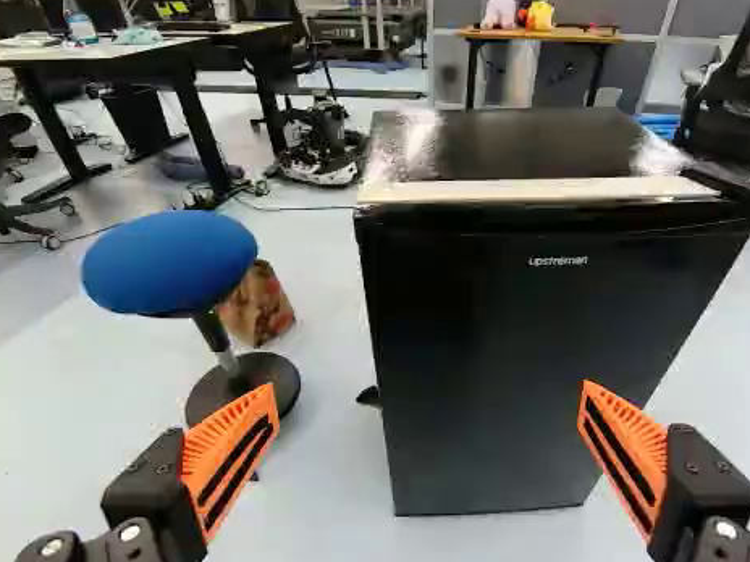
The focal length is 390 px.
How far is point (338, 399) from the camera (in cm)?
115.9
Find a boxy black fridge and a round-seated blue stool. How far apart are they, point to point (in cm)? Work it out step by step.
Boxy black fridge: at (522, 351), depth: about 54.6 cm
Round-seated blue stool: at (170, 264), depth: about 70.6 cm
Gap across the image: about 62.3 cm
Depth gap = 70.6 - 54.6 = 16.0 cm
Straight-line distance = sqrt(gap across the image^2 + depth gap^2) = sqrt(62.3^2 + 16.0^2) = 64.3 cm
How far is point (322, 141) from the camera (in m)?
2.33
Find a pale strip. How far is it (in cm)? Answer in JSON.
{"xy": [539, 189], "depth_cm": 44.9}
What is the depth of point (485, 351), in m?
0.54
